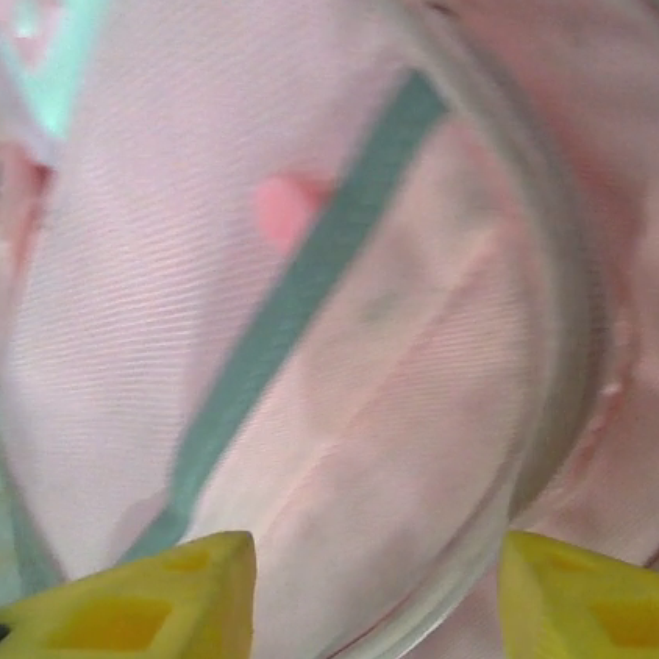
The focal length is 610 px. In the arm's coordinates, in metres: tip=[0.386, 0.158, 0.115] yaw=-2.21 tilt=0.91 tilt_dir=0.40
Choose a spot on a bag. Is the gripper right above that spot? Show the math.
Bag: pixel (380, 266)
Going straight down, the gripper lands at: (451, 535)
Offset right in the picture: about -0.008 m
Offset up in the picture: about 0.045 m
Picture right, in the arm's axes = (cos(yaw), sin(yaw)) = (cos(-2.21), sin(-2.21)) = (-0.597, -0.803)
Picture up, in the arm's axes = (-sin(yaw), cos(yaw)) = (0.803, -0.597)
Move = offset right * picture right + offset up * picture up = -0.008 * (-0.597, -0.803) + 0.045 * (0.803, -0.597) = (0.041, -0.020) m
Target = tip + move = (0.386, 0.158) + (0.041, -0.020) = (0.427, 0.138) m
Distance to move = sqrt(0.041^2 + (-0.020)^2) = 0.046 m
Lined up (within 0.02 m)? 0.046 >= 0.02, so no
